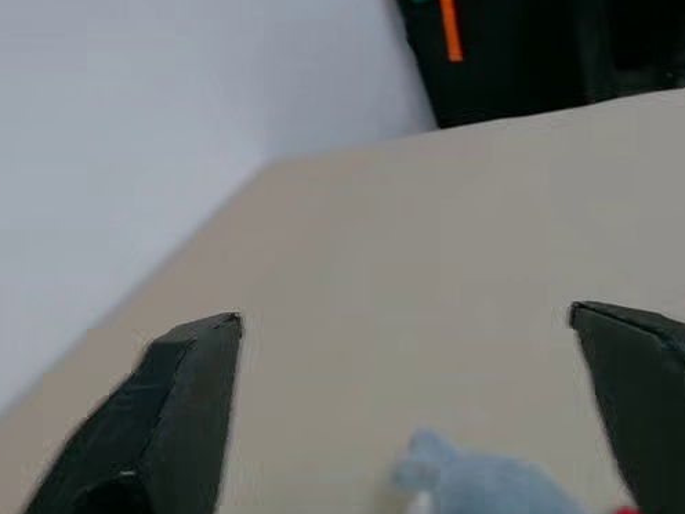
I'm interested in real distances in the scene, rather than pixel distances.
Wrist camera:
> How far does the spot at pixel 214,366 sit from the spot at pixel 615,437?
68 millimeters
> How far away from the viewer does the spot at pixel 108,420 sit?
66 millimeters
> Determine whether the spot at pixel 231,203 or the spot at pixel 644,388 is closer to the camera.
the spot at pixel 644,388
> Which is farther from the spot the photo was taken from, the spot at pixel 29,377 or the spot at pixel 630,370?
the spot at pixel 29,377
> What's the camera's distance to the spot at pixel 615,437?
90 millimeters
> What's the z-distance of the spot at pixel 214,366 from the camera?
89 millimeters
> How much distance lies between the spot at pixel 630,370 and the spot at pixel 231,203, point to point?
658 millimeters
